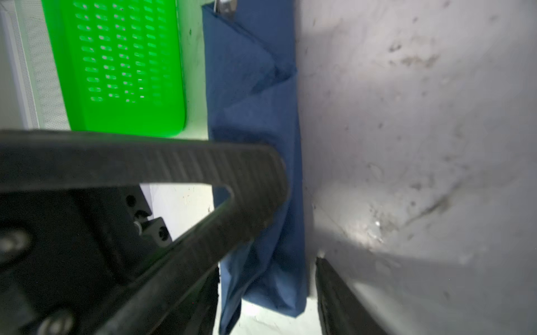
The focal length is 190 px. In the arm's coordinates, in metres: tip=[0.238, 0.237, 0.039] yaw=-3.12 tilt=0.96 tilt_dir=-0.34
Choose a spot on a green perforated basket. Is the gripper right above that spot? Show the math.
Green perforated basket: pixel (114, 40)
Where the gripper would land: (284, 257)
Error right in the picture: about -0.157 m
Error up in the picture: about 0.137 m
Picture right, in the arm's axes = (cos(yaw), sin(yaw)) = (cos(-3.12), sin(-3.12)) = (-1.000, -0.022)
Picture up, in the arm's axes = (-sin(yaw), cos(yaw)) = (0.022, -1.000)
Move = error right * picture right + error up * picture up = -0.157 * (-1.000, -0.022) + 0.137 * (0.022, -1.000) = (0.160, -0.134) m
Target = tip + move = (0.238, 0.237) + (0.160, -0.134) = (0.398, 0.103) m
Length of the move = sqrt(0.160^2 + (-0.134)^2) = 0.209 m
Lined up (within 0.02 m)? 0.209 >= 0.02, so no
